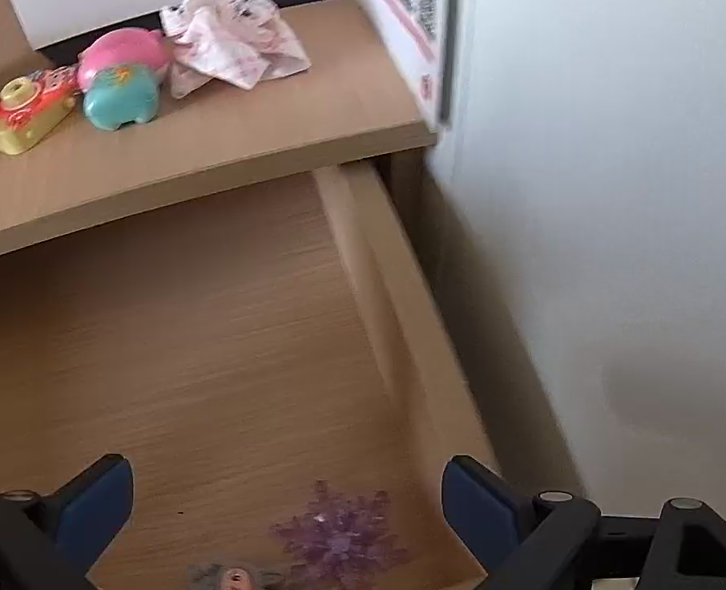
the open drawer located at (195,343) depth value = 36.6 cm
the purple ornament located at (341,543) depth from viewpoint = 29.3 cm
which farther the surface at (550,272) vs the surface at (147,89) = The surface at (147,89)
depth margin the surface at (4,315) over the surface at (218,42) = 9.5 cm
